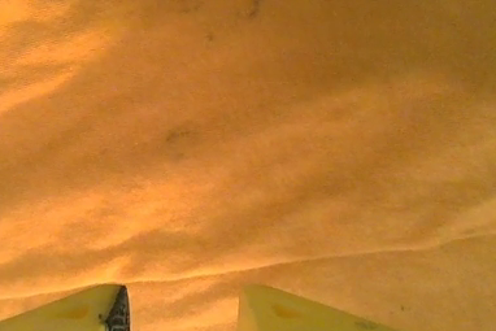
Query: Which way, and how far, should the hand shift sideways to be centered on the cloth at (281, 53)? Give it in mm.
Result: 25 mm to the right
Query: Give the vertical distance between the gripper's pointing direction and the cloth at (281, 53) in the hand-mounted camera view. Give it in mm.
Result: 31 mm up
